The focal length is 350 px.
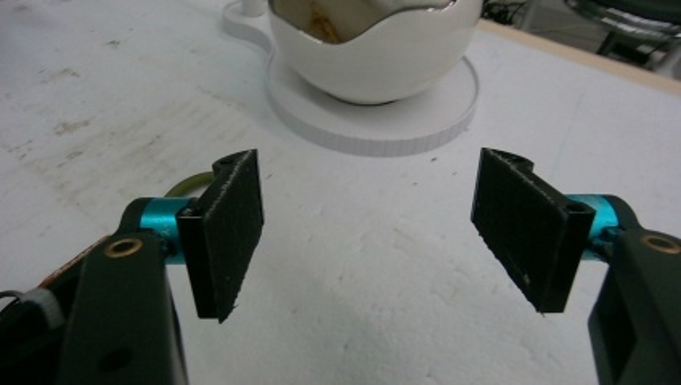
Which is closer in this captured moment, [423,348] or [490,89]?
[423,348]

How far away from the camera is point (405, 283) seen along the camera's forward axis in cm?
17.6

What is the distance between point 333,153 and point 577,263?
171mm

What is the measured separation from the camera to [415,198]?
212 mm

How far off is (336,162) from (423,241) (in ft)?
0.248

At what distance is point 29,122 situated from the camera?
0.792 ft

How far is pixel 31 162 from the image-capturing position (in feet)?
0.715

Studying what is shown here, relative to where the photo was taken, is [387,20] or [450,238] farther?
[450,238]

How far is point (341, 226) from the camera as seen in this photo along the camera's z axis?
0.644 ft

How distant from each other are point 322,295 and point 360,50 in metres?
0.128

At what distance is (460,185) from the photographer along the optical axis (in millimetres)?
220

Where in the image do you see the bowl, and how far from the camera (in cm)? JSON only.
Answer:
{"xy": [373, 44], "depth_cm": 18.2}

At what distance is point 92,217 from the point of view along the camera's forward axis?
0.194m

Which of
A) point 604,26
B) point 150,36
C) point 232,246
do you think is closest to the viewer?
point 232,246

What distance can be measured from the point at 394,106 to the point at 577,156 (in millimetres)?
132

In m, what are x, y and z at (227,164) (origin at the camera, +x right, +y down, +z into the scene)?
(-0.032, -0.008, 0.098)

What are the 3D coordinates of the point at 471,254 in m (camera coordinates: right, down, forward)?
(0.071, 0.034, 0.188)

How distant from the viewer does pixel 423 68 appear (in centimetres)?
20.1
